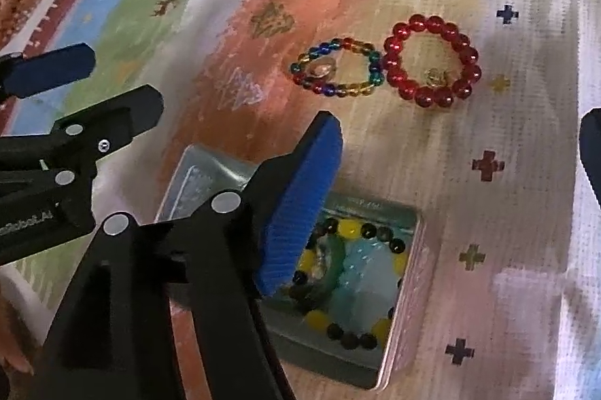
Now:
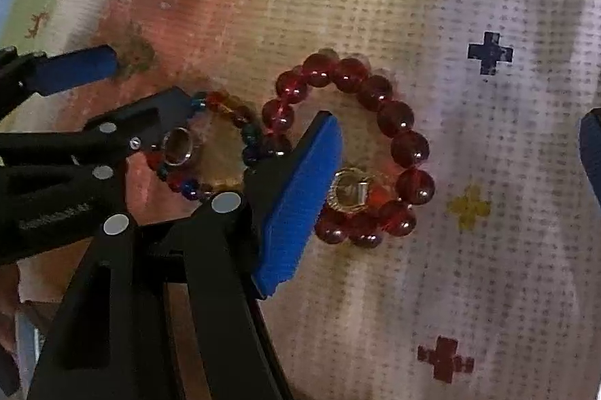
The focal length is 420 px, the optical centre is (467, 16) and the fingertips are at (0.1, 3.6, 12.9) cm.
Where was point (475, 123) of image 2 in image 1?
[501, 45]
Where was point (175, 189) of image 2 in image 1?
[317, 91]
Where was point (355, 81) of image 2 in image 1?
[437, 27]
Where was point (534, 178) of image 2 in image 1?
[530, 69]
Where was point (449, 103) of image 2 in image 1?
[487, 37]
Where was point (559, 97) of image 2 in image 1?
[542, 33]
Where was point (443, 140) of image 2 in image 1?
[485, 51]
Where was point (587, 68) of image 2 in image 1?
[556, 20]
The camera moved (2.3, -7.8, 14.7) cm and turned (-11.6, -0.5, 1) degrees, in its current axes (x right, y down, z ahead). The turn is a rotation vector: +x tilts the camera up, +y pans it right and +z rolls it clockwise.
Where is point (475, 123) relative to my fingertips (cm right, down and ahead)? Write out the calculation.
Match in image 1: (501, 45)
Lens distortion: small
Corrected for the turn = (501, 45) rotated by (11.6, 0.5, -1) degrees = (505, -41)
Parallax in y = -41 − 123 = -164 px
Pixels from centre = -41 − 16 = -57 px
Depth = (focal length × move down − pixels from centre × move ahead) / parallax = (420 × (-7.8) − (-57) × 14.7) / (-164) = (-3276 − (-837.9)) / (-164) = -2438.1 / (-164) = 14.9 cm
Right of the camera = (x − centre x) × depth / focal length = (475 − 467) × 14.9 / 420 = 0.3 cm
Down from the camera = (y − centre y) × depth / focal length = (123 − 16) × 14.9 / 420 = 3.8 cm
From the fingertips = (right, down, depth) − fingertips = (0.3, 3.8, 14.9) − (0.1, 3.6, 12.9) = (0.2, 0.2, 2.0) cm
Between the fingers? no
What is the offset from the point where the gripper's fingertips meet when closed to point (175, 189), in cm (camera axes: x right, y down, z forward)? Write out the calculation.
Match in image 1: (317, 91)
Lens distortion: too large to triangulate
Estimated depth ≈ 13.8 cm
Right of the camera ≈ -12.8 cm
Down from the camera ≈ 7.6 cm
From the fingertips = (right, down, depth) − fingertips = (-12.8, 7.6, 13.8) − (0.1, 3.6, 12.9) = (-12.9, 4.0, 0.9) cm
Between the fingers? no
